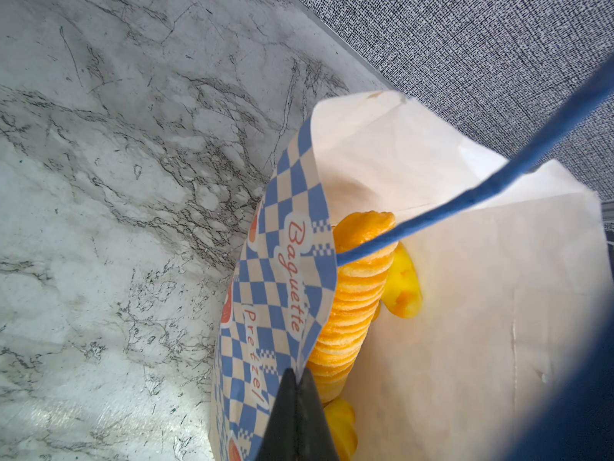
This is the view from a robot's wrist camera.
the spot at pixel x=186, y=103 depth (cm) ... 31.0
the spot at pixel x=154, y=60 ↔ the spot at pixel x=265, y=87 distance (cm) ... 14.0
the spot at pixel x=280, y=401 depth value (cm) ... 7.3
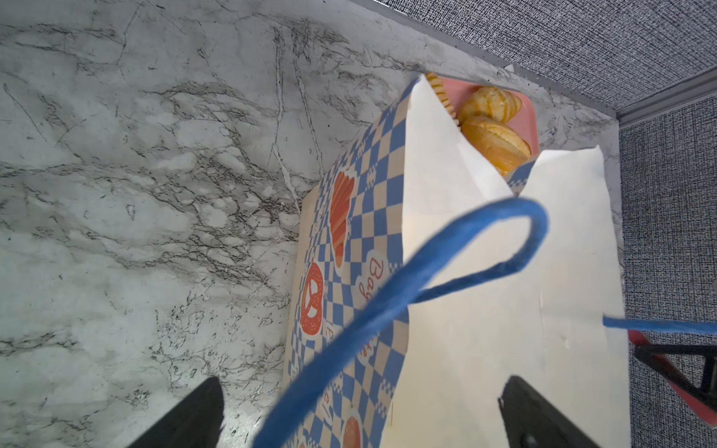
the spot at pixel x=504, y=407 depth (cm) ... 7.5
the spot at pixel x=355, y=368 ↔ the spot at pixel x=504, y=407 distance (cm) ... 8.7
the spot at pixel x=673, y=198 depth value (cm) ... 61.3
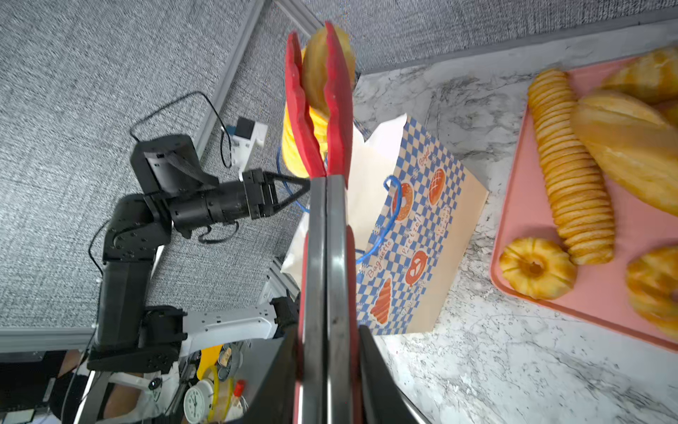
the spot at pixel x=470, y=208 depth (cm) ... 42.7
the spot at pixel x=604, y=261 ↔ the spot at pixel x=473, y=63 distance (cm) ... 45.9
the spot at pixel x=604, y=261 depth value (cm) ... 32.0
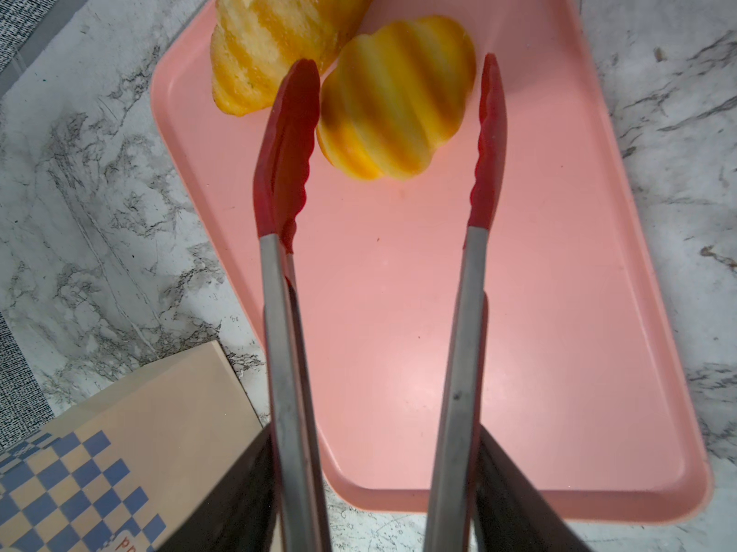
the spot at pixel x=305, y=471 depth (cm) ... 7.5
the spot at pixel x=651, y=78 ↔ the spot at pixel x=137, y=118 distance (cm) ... 36.1
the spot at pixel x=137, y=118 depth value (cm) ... 27.2
